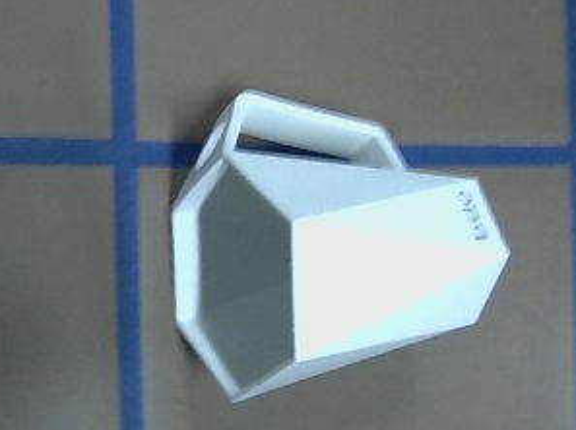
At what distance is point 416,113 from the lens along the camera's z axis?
402mm

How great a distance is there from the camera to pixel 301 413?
37.9cm

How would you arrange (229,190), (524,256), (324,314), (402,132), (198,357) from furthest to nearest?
(524,256) → (402,132) → (198,357) → (229,190) → (324,314)

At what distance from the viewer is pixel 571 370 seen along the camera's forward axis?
1.444 feet

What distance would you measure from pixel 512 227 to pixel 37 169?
0.718 feet

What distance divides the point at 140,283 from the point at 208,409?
5.9 cm

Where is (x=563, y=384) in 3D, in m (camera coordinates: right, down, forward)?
(0.129, 0.080, 0.439)

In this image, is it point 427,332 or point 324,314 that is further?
point 427,332

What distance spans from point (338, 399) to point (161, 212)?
11.3 cm

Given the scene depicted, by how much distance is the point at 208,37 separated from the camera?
0.361m

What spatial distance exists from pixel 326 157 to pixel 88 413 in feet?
0.470

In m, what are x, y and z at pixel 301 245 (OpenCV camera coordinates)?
(0.004, 0.010, 0.297)

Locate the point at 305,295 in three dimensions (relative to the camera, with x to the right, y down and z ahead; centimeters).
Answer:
(0.6, 2.7, 29.9)

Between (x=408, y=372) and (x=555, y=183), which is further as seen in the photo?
(x=555, y=183)

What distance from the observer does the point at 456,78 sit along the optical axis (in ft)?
1.350

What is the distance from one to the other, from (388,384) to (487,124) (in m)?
0.125

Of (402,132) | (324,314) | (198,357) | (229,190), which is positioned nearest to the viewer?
(324,314)

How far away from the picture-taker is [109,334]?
0.343m

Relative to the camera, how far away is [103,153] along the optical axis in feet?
1.116

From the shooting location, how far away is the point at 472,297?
34.1 cm

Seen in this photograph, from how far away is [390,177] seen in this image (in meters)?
0.330

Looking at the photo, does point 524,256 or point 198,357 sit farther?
point 524,256

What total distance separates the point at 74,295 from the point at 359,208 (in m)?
0.114
